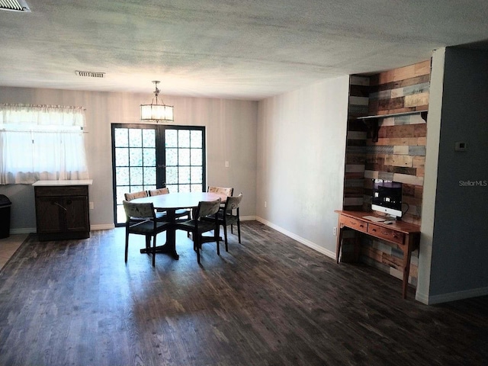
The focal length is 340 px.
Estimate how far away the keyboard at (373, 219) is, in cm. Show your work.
Endpoints: (362, 217), (388, 220)
True size ≈ 29.0 cm
Size in the image = √((388 − 362)² + (220 − 217)²) = 26 px
Distance from the camera = focal length × true size ÷ size in the image = 340 × 29.0 ÷ 26 = 379.2 cm
